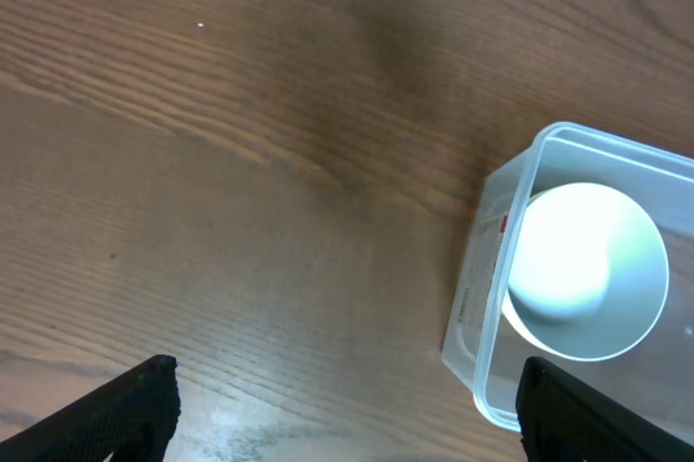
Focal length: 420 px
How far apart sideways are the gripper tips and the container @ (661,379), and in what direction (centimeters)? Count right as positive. +26.6
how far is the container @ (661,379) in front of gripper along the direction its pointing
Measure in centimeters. 18.6
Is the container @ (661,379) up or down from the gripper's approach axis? down
